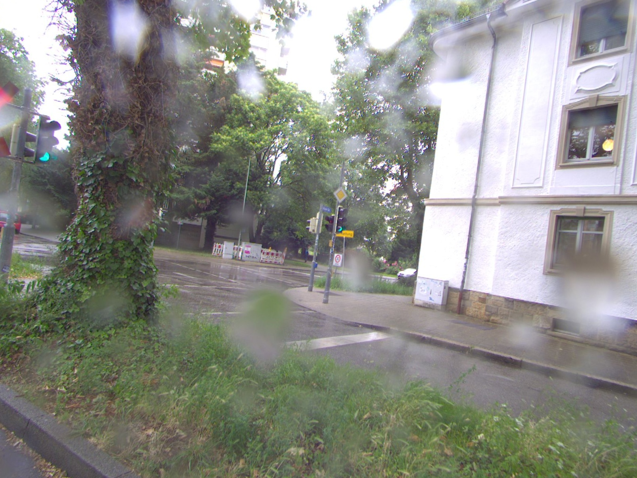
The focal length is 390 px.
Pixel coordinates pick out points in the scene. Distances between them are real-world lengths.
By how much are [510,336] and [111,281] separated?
941 centimetres

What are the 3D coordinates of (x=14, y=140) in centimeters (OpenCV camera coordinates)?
(-533, -165, 711)

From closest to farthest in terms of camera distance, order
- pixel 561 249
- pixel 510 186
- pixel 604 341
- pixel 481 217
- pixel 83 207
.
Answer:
pixel 604 341 → pixel 561 249 → pixel 510 186 → pixel 481 217 → pixel 83 207

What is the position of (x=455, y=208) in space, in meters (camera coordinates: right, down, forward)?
(4.92, -1.05, 13.95)

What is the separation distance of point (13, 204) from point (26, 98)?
1757 mm

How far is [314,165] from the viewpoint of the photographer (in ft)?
118

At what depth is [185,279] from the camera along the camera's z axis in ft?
47.3

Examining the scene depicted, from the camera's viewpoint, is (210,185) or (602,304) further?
(210,185)

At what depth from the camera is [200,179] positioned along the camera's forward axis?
33786mm

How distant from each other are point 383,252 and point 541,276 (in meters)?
57.1

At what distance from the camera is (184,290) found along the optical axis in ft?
37.4

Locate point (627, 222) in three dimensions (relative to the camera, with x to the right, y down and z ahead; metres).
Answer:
(7.97, -0.40, 9.89)

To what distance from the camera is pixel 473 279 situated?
13133 millimetres

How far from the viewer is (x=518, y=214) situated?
12.0 metres

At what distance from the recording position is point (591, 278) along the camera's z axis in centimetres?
1031

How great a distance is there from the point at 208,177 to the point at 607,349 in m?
29.6

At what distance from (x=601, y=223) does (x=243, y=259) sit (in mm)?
26418

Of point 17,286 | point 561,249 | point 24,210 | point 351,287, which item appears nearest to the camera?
point 24,210

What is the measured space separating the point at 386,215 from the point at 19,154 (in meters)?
16.5

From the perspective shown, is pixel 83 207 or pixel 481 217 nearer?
pixel 481 217

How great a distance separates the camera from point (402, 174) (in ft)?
81.1

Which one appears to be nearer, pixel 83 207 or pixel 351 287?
pixel 351 287

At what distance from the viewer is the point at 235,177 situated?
116 feet
